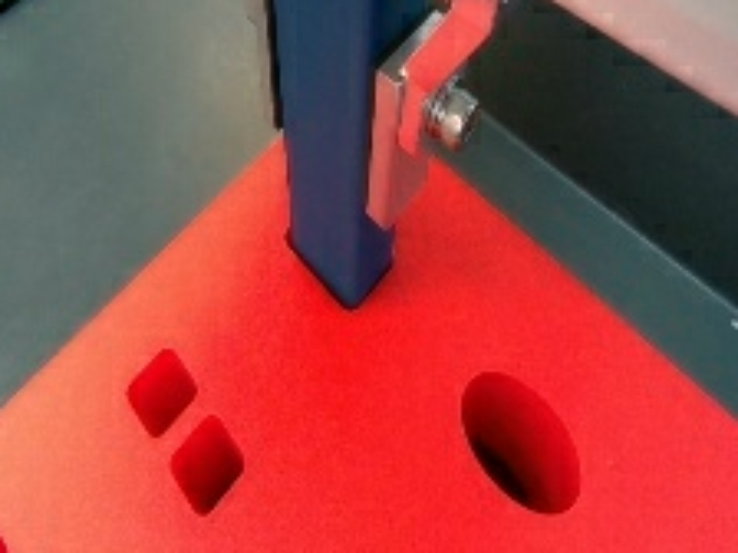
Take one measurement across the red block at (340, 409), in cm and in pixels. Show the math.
Real size ≈ 21.9 cm
Edge pixels: (4, 409), (719, 409)
Size in the image = 719 − 4 = 715 px
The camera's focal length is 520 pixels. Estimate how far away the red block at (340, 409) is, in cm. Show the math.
Depth = focal length × real size / size in the image = 520 × 21.9 / 715 = 15.9 cm
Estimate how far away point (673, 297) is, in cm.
22.1
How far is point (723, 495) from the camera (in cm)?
14.0
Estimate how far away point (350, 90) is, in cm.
12.0
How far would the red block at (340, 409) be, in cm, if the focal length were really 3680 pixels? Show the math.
Depth = focal length × real size / size in the image = 3680 × 21.9 / 715 = 112.7 cm
